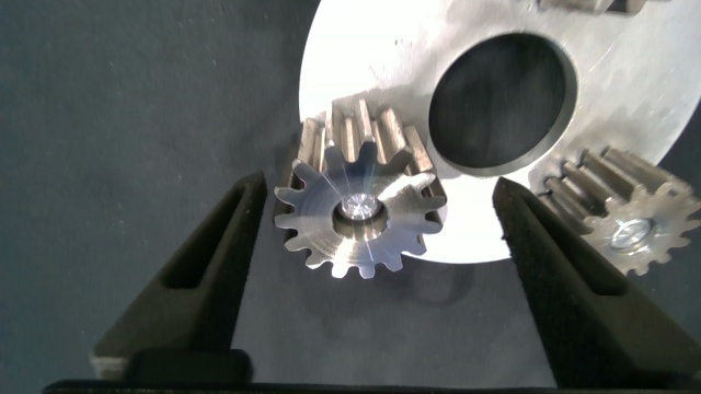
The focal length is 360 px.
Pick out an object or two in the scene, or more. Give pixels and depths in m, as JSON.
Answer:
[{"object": "larger gear", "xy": [362, 208], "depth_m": 0.111}, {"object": "disc", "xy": [613, 76], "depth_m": 0.120}]

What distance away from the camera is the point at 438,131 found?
0.137m

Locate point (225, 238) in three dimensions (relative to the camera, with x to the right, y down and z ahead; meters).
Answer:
(-0.032, 0.011, 0.090)

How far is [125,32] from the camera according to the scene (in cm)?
11.7

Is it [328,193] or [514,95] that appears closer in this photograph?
[328,193]

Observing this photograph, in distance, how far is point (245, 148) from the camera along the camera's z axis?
0.140 m

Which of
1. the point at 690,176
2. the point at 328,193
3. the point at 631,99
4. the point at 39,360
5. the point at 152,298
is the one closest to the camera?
the point at 152,298

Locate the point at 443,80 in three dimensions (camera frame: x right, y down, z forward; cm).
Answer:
(3.3, -4.2, 12.8)

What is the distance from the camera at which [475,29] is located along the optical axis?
0.110m

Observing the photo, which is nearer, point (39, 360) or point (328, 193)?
point (328, 193)

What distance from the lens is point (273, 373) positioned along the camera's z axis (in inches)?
8.48

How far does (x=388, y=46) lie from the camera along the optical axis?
11.2 centimetres

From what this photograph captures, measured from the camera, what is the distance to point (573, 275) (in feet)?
0.274

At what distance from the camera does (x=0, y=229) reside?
0.154m

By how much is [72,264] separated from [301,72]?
0.144m

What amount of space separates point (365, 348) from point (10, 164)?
7.38 inches

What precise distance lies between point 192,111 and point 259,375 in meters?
0.165

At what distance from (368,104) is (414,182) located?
1.40 inches
